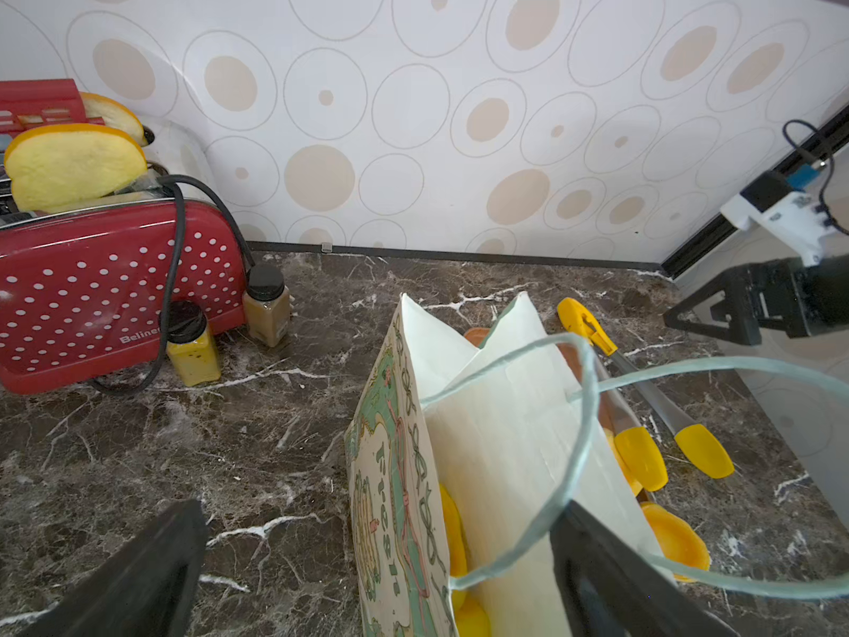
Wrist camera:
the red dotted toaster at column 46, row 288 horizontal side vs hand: left
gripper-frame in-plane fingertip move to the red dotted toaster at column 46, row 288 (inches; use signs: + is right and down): -11.1, 1.1
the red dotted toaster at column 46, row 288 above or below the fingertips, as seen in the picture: above
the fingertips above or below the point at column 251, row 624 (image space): above
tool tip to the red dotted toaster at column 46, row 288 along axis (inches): 8.7
